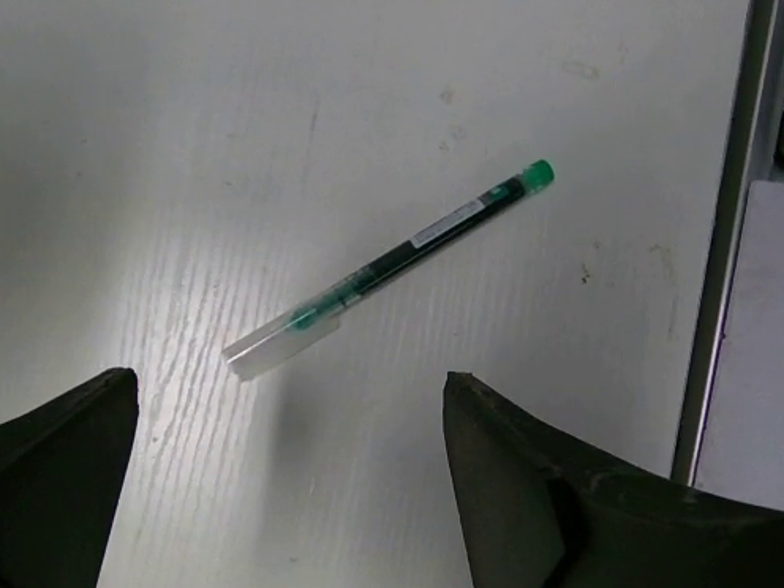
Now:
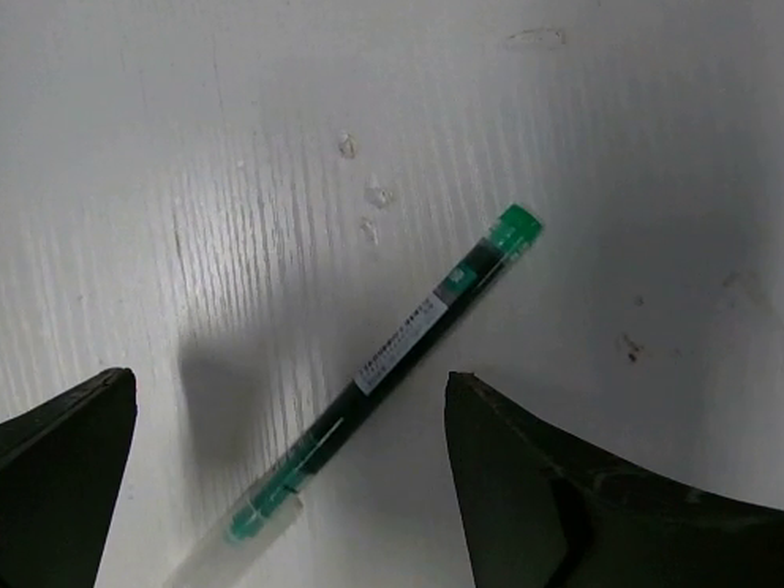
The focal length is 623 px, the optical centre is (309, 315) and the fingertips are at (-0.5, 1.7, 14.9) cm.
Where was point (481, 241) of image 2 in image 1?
[516, 175]
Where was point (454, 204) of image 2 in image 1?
[505, 152]
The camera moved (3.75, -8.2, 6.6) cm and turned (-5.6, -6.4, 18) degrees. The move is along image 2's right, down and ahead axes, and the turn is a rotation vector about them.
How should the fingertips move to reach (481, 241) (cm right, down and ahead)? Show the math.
Same point in image 1: (516, 175)
Lens distortion: small
Corrected for the turn = (516, 175) rotated by (5.6, 6.4, -18) degrees = (535, 29)
Shift in y = 29 - 241 = -212 px
Pixels from centre = 29 - 315 = -286 px
Depth = (focal length × move down - pixels from centre × move ahead) / shift = (623 × (-8.2) - (-286) × 6.6) / (-212) = (-5108.6 - (-1887.6)) / (-212) = -3221 / (-212) = 15.2 cm
Right of the camera = (x - centre x) × depth / focal length = (481 - 309) × 15.2 / 623 = 4.2 cm
Down from the camera = (y - centre y) × depth / focal length = (241 - 315) × 15.2 / 623 = -1.8 cm
From the fingertips = (right, down, depth) - fingertips = (4.2, -1.8, 15.2) - (-0.5, 1.7, 14.9) = (4.7, -3.5, 0.3) cm
Between the fingers? no
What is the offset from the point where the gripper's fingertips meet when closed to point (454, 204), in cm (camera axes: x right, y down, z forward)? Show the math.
Same point in image 1: (505, 152)
Lens distortion: small
Corrected for the turn = (505, 152) rotated by (5.6, 6.4, -18) degrees = (517, 9)
Shift in y = 9 - 204 = -195 px
Pixels from centre = 9 - 315 = -306 px
Depth = (focal length × move down - pixels from centre × move ahead) / shift = (623 × (-8.2) - (-306) × 6.6) / (-195) = (-5108.6 - (-2019.6)) / (-195) = -3089 / (-195) = 15.8 cm
Right of the camera = (x - centre x) × depth / focal length = (454 - 309) × 15.8 / 623 = 3.7 cm
Down from the camera = (y - centre y) × depth / focal length = (204 - 315) × 15.8 / 623 = -2.8 cm
From the fingertips = (right, down, depth) - fingertips = (3.7, -2.8, 15.8) - (-0.5, 1.7, 14.9) = (4.2, -4.5, 0.9) cm
Between the fingers? no
